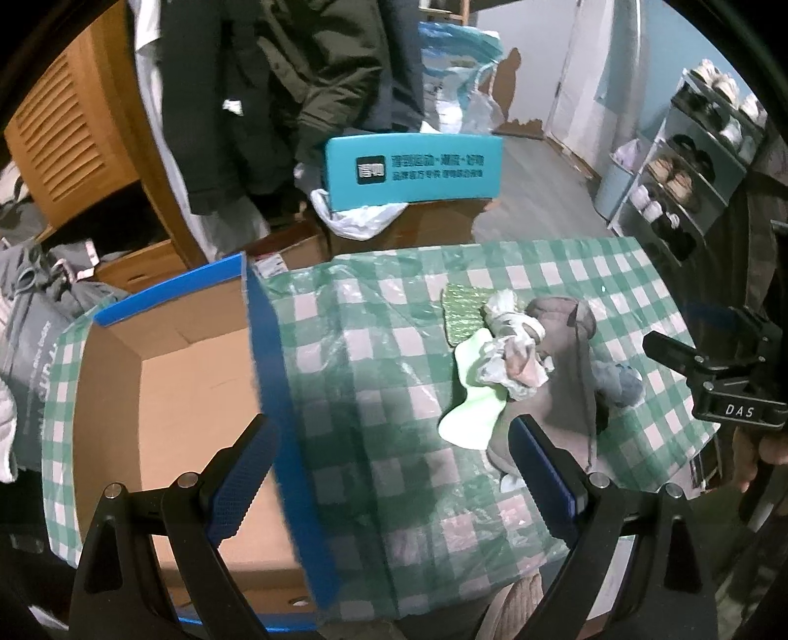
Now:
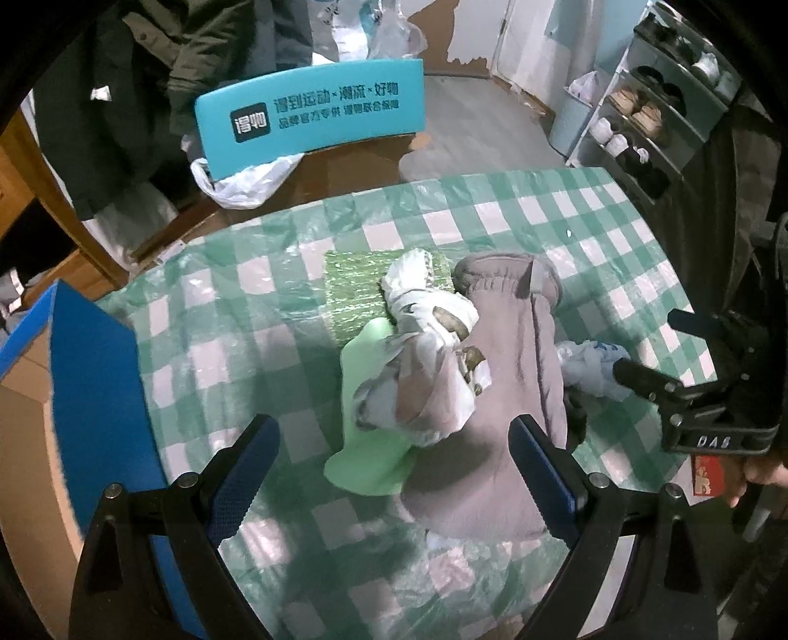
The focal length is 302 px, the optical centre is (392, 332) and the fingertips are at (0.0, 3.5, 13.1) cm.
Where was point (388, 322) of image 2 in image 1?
[489, 332]
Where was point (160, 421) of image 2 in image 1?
[300, 384]
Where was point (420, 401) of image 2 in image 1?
[519, 369]
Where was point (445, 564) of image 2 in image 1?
[512, 507]
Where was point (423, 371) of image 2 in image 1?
[520, 354]
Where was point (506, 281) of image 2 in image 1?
[561, 315]
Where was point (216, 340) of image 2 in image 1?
[365, 330]
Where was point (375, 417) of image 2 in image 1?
[492, 377]
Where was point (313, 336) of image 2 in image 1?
[434, 337]
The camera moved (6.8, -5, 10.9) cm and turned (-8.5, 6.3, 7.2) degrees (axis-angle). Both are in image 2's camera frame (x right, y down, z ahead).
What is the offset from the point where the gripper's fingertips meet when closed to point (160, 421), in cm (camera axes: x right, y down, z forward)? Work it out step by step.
Same point in image 1: (300, 384)
Lens distortion: too large to triangulate
Depth ≈ 18.6 cm
Right of the camera ≈ -19.1 cm
Down from the camera ≈ 7.4 cm
Offset = (right, down, depth) − fingertips = (-19.1, 7.4, 18.6) − (0.0, 3.5, 13.1) = (-19.1, 3.9, 5.5) cm
Between the fingers? no
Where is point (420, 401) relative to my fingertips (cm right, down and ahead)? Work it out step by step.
Same point in image 1: (519, 369)
Lens distortion: small
Corrected for the turn = (519, 369) rotated by (8.5, -6.3, -7.2) degrees = (482, 310)
Shift in y = 310 − 401 = -91 px
Pixels from centre = 310 − 332 = -22 px
Depth = (focal length × move down − pixels from centre × move ahead) / shift = (302 × (-5) − (-22) × 10.9) / (-91) = (-1510 − (-239.8)) / (-91) = -1270.2 / (-91) = 14.0 cm
Right of the camera = (x − centre x) × depth / focal length = (420 − 392) × 14.0 / 302 = 1.3 cm
Down from the camera = (y − centre y) × depth / focal length = (401 − 332) × 14.0 / 302 = 3.2 cm
Offset = (right, down, depth) − fingertips = (1.3, 3.2, 14.0) − (0.0, 3.5, 13.1) = (1.3, -0.3, 0.9) cm
Between the fingers? maybe
